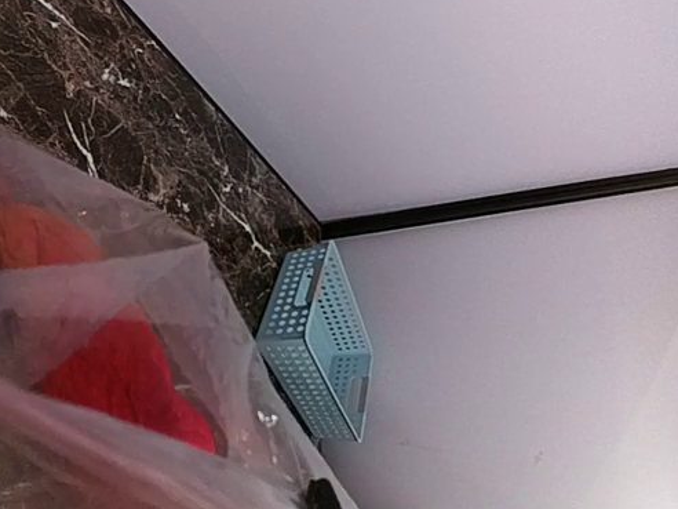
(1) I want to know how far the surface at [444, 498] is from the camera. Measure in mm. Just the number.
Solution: 781
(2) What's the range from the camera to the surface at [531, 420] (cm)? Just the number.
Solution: 78.8
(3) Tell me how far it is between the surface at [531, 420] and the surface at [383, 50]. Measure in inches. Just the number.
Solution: 26.5
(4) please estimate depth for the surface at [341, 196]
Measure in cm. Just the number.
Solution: 92.4
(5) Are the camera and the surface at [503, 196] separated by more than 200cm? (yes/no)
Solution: no
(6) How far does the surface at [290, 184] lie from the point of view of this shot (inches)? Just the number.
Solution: 34.4
